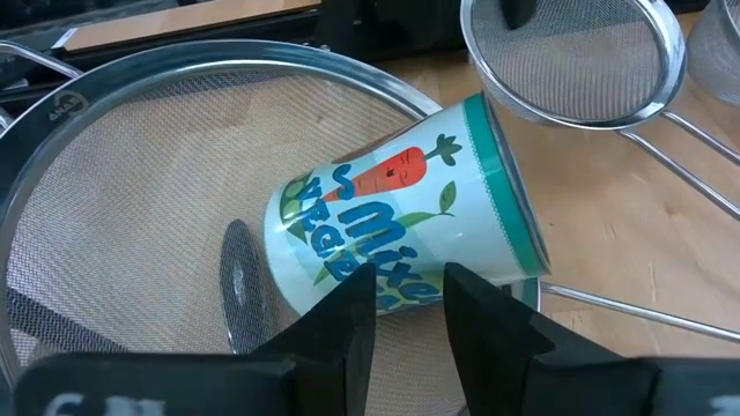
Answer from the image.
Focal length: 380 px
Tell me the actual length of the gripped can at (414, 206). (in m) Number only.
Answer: 0.085
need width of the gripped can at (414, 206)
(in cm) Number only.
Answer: 5.9
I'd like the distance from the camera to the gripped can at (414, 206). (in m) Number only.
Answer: 0.114
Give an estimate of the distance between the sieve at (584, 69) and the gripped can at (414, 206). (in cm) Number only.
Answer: 14.8
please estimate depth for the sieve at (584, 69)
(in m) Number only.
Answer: 0.196
